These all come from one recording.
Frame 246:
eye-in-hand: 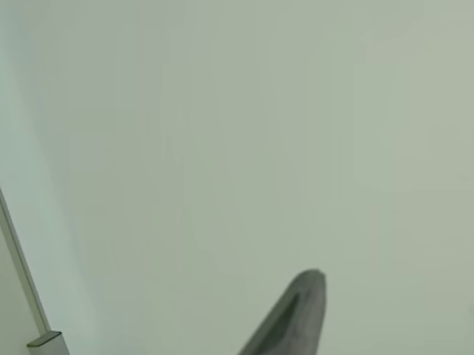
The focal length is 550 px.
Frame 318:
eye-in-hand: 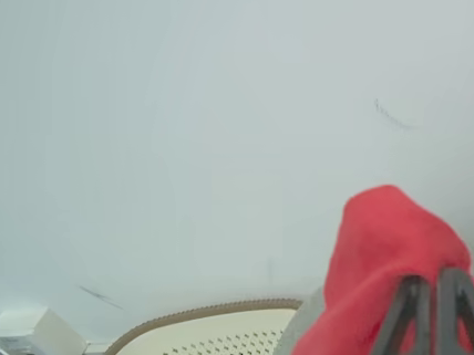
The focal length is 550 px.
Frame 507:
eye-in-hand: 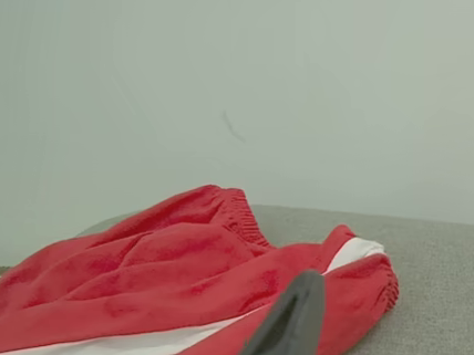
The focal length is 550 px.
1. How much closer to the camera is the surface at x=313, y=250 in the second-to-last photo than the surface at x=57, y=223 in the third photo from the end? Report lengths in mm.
348mm
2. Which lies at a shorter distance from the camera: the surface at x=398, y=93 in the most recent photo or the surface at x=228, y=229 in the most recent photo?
The surface at x=228, y=229 in the most recent photo
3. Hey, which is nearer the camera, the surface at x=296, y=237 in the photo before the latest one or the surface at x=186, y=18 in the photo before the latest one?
The surface at x=186, y=18 in the photo before the latest one
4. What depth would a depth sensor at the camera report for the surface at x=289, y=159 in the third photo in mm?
About 613mm
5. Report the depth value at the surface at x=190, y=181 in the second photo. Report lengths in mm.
About 488mm
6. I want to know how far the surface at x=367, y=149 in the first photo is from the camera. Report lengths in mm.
About 583mm
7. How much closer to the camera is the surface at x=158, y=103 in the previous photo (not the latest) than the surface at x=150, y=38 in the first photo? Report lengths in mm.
249mm
